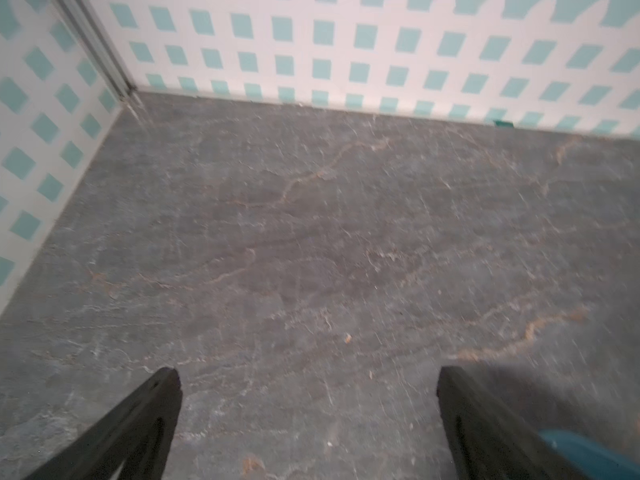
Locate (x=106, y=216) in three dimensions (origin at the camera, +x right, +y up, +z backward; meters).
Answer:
(-0.284, 0.029, -0.337)

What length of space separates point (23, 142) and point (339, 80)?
45.6 centimetres

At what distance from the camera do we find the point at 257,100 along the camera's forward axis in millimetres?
438

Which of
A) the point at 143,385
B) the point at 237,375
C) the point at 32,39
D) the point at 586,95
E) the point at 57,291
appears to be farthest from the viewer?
the point at 586,95

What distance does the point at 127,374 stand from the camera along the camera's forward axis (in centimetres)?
26.6

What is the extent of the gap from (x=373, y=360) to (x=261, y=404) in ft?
0.397

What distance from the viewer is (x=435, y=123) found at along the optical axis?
1.435ft

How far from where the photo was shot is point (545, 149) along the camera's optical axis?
42.6cm

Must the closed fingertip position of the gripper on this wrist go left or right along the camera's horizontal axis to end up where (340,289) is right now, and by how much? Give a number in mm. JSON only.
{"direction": "right", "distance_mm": 28}

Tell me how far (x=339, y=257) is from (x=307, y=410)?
0.156 metres

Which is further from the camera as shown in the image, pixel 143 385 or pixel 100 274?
pixel 100 274

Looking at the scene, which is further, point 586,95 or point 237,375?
point 586,95

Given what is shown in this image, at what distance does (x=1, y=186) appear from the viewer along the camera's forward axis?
12.17 inches

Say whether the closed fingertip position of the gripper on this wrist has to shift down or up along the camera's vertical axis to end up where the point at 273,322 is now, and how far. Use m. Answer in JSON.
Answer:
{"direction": "down", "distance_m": 0.037}

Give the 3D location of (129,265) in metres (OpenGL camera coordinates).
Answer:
(-0.233, -0.029, -0.312)

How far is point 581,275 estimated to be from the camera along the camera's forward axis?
0.344m

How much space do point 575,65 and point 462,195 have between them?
0.242m

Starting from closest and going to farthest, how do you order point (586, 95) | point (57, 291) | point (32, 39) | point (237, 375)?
point (237, 375) → point (57, 291) → point (32, 39) → point (586, 95)

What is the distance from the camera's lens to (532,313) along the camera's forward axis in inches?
12.59

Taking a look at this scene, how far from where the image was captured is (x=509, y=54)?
392 mm

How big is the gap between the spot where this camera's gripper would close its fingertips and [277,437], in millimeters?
205

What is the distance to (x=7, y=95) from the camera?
0.994 feet

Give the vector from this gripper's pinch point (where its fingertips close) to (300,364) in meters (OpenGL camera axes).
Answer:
(-0.016, -0.073, -0.185)

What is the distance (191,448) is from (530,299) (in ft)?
1.280

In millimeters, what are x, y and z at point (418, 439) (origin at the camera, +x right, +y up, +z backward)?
(91, -175, -261)

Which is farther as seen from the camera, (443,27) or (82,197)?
(443,27)

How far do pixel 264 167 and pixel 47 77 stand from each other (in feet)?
1.054
